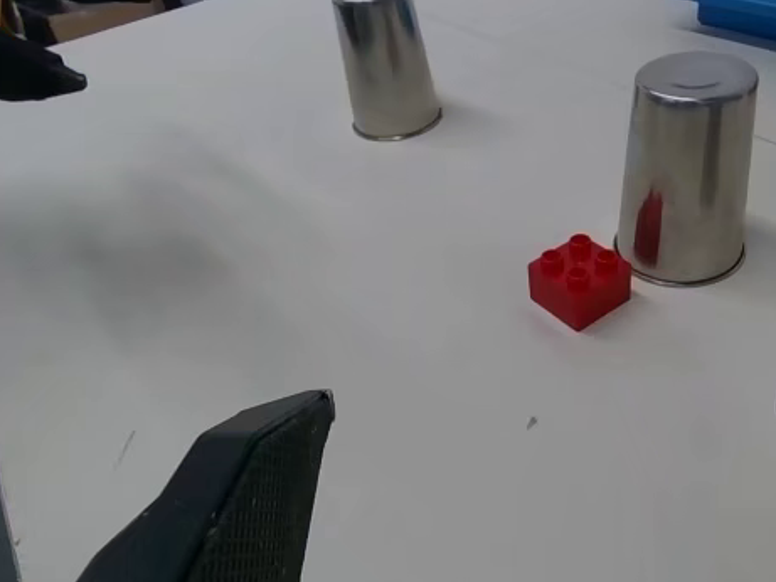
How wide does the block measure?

About 1.6 in

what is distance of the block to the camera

About 10.5 in

